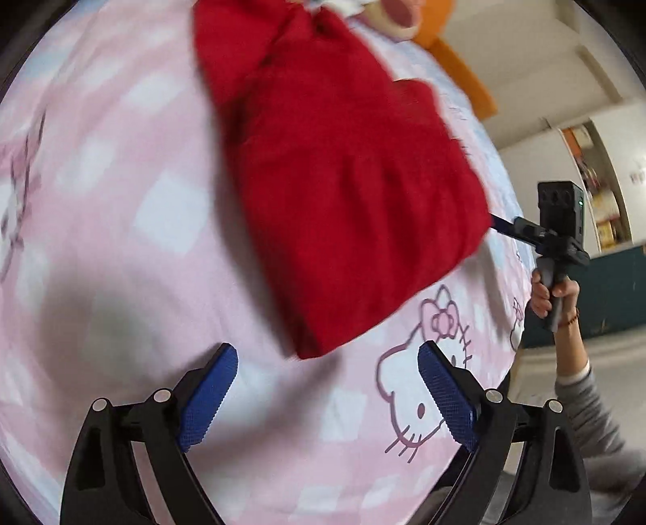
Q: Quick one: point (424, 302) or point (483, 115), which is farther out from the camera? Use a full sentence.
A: From the camera's viewpoint, the farther of point (483, 115) and point (424, 302) is point (483, 115).
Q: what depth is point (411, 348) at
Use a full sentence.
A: From the viewpoint of this photo, point (411, 348) is 0.178 m away.
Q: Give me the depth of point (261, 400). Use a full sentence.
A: From the lens, point (261, 400) is about 0.108 m away.
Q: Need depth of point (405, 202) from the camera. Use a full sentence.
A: As far as I can tell, point (405, 202) is 0.127 m from the camera.
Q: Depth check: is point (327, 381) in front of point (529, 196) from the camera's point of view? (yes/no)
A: yes
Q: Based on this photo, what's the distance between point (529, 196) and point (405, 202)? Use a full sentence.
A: As the crow flies, point (529, 196) to point (405, 202) is 1.965 m.
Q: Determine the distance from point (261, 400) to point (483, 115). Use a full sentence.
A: Point (261, 400) and point (483, 115) sit about 1.179 m from each other.
